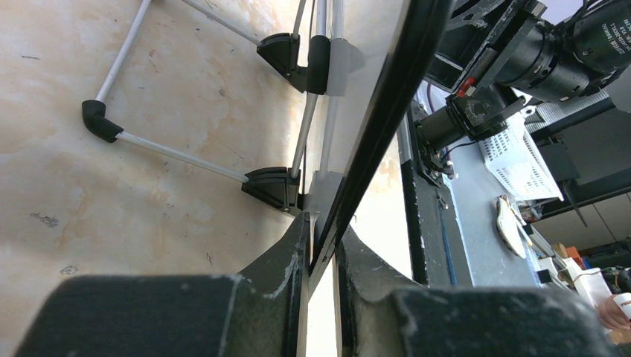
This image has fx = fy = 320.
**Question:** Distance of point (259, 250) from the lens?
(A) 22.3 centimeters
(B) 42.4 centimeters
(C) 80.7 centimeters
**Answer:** (A) 22.3 centimeters

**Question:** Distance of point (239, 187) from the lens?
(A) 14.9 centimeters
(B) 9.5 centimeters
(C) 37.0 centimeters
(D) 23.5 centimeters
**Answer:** (D) 23.5 centimeters

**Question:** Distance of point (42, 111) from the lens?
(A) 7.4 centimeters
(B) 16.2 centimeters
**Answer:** (B) 16.2 centimeters

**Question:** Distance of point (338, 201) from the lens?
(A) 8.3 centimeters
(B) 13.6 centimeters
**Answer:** (A) 8.3 centimeters

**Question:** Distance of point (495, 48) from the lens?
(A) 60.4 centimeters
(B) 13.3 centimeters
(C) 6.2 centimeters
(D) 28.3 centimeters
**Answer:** (D) 28.3 centimeters

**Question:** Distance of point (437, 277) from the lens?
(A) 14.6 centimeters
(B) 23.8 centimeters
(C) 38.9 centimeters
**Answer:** (C) 38.9 centimeters

